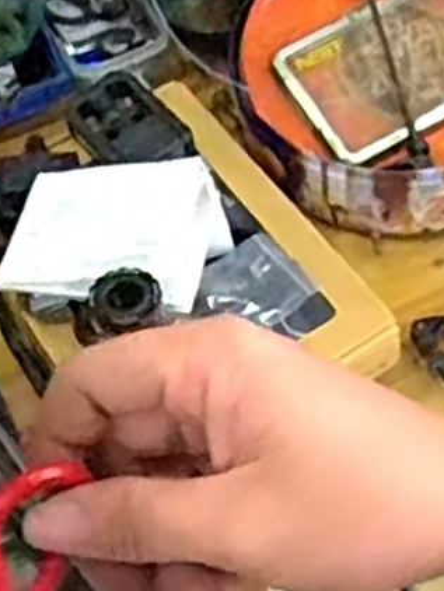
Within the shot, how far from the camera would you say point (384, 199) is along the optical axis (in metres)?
0.831

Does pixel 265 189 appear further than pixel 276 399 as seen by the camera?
Yes

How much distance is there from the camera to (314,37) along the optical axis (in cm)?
88.0

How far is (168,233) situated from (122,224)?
3.7cm

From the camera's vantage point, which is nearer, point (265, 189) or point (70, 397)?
point (70, 397)

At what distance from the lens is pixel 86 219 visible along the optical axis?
0.783 metres

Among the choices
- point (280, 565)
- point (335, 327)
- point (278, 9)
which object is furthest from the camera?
point (278, 9)

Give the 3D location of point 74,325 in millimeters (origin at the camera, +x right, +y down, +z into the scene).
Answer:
(-107, 22, 778)

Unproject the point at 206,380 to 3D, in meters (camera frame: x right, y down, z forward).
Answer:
(-0.004, 0.022, 0.279)

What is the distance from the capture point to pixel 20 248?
2.571 feet

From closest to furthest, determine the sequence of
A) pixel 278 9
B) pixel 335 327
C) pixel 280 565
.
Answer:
pixel 280 565
pixel 335 327
pixel 278 9

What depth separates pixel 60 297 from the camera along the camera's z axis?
76.7 cm

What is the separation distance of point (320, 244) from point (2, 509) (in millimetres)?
539

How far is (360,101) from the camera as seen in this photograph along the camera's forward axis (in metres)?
0.859

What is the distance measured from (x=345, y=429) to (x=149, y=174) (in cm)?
54.4

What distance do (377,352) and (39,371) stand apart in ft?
0.843

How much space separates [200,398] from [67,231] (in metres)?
0.515

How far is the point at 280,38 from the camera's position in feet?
2.920

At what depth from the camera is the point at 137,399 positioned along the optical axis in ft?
0.946

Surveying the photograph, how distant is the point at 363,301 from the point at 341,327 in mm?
25

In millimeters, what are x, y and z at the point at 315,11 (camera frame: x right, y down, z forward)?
(81, -244, 898)

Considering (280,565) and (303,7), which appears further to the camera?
(303,7)

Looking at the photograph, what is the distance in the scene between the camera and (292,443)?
27.0cm
